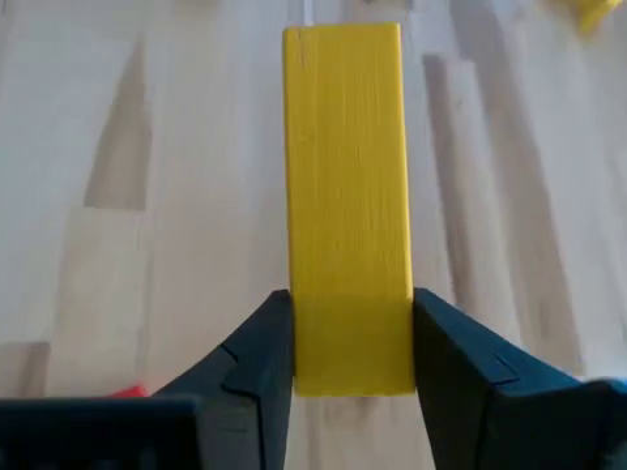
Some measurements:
Which sits closer to the camera, the yellow block @ (348, 196) or the spot at (107, 233), in this frame?
A. the yellow block @ (348, 196)
B. the spot at (107, 233)
Answer:
A. the yellow block @ (348, 196)
From the camera, how far is the spot at (141, 62)?
A. 119 mm
B. 258 mm
Answer:
B. 258 mm
The spot at (354, 367) is how far from the camera?
A. 99 mm
B. 180 mm
Answer:
A. 99 mm
